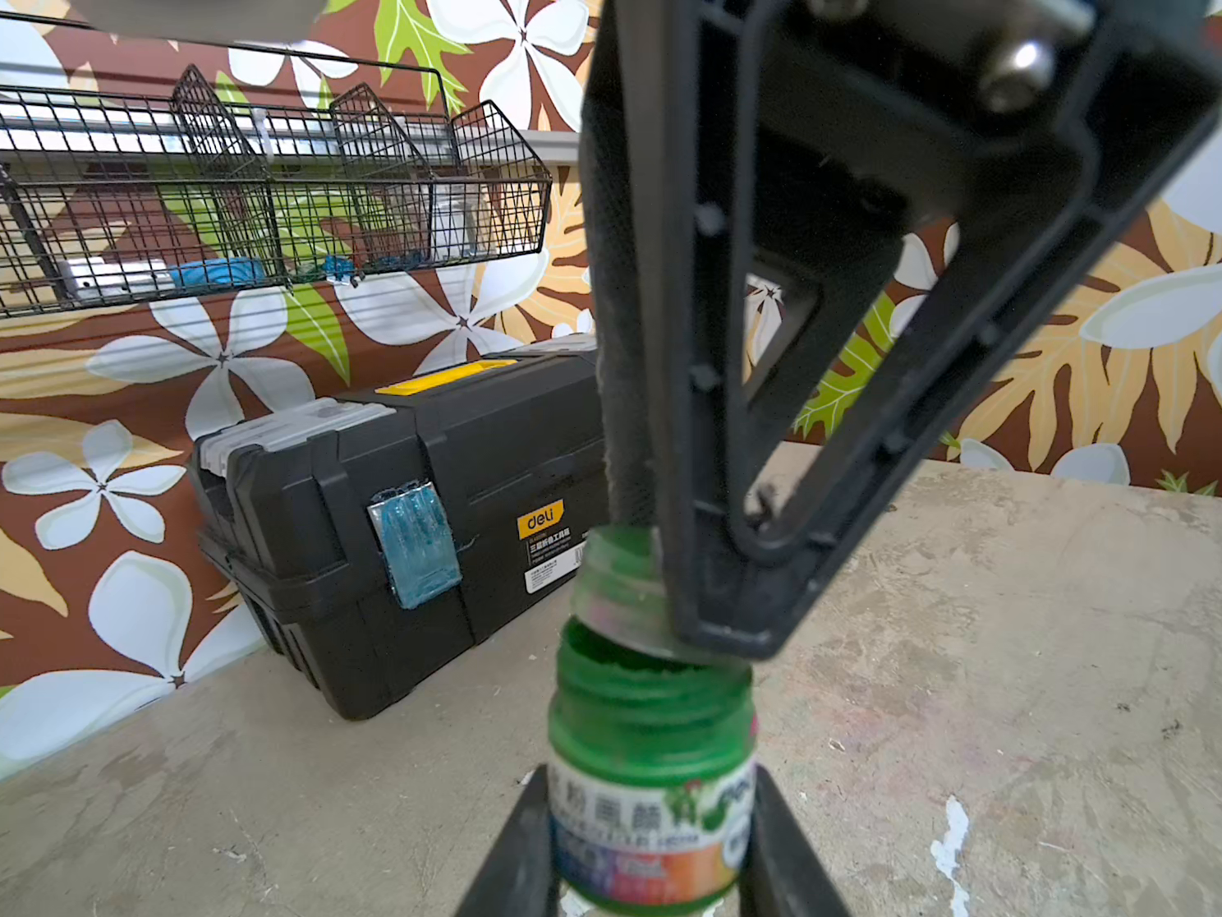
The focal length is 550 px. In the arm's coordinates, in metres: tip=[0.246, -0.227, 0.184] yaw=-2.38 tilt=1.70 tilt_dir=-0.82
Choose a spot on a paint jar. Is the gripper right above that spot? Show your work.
Paint jar: at (653, 721)
Where the gripper would land: (656, 798)
Error right in the picture ≈ 0.003 m
Error up in the picture ≈ -0.015 m (as if seen from straight overhead; perspective puts the point's pixel above the landing spot)
Picture right, in the arm's axes = (cos(yaw), sin(yaw)) = (cos(-2.38), sin(-2.38)) = (-0.724, -0.690)
Picture up, in the arm's axes = (-sin(yaw), cos(yaw)) = (0.690, -0.724)
Move = error right × picture right + error up × picture up = 0.003 × (-0.724, -0.690) + (-0.015) × (0.690, -0.724) = (-0.013, 0.009) m
New position = tip + move = (0.246, -0.227) + (-0.013, 0.009) = (0.233, -0.218) m
Length of the move = √((-0.013)² + 0.009²) = 0.016 m
Lined up (within 0.02 m)? 0.016 < 0.02, so yes
